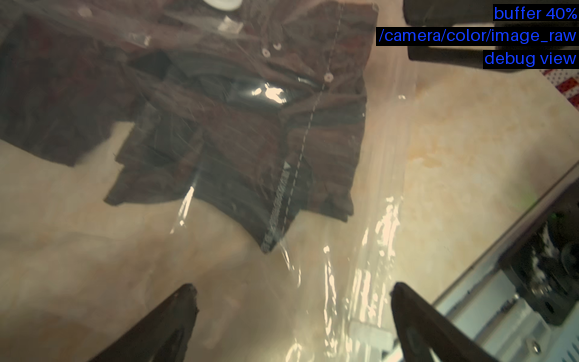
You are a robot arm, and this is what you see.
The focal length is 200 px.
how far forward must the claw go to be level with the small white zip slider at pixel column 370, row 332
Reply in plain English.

4.3 cm more.

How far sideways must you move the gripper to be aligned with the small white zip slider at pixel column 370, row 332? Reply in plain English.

Just about 7.0 cm right.

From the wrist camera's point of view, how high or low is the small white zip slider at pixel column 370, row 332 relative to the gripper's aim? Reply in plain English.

Around 11.1 cm down, I think.

